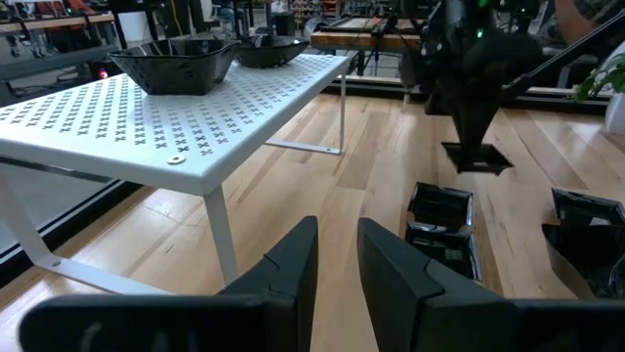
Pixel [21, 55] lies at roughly 286.0 cm from the camera.
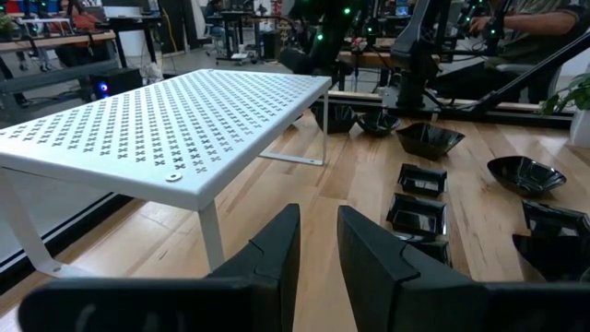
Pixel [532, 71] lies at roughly 58.5 cm from the camera.
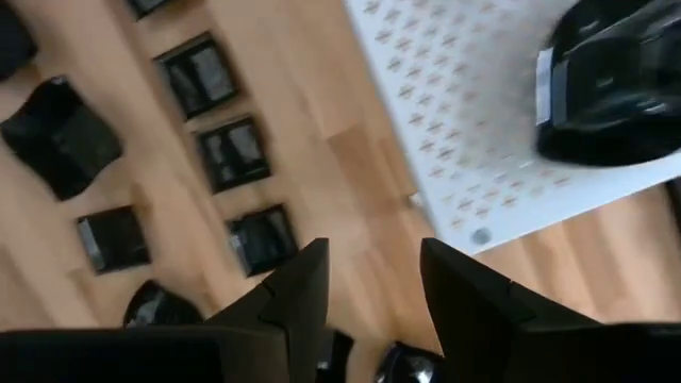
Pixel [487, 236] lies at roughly 20.4 cm from the camera.
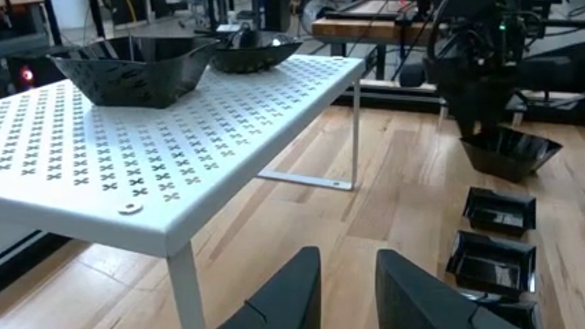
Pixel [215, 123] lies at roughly 27.3 cm from the camera.
